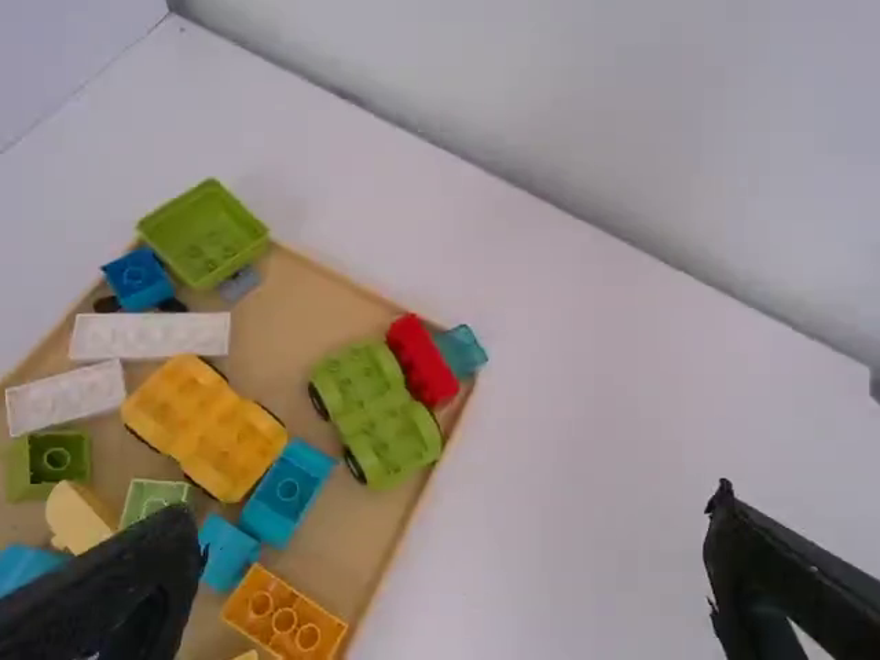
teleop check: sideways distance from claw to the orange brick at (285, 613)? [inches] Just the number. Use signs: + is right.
-3.7
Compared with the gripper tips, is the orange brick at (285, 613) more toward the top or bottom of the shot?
bottom
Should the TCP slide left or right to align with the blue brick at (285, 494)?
left
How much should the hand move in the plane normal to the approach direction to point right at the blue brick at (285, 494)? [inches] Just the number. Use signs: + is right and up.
(-4.0, -6.2)
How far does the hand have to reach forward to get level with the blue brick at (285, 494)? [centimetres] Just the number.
18.1
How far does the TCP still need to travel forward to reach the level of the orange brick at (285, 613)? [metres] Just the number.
0.132
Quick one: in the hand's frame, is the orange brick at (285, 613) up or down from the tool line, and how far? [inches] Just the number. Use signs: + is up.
-8.0
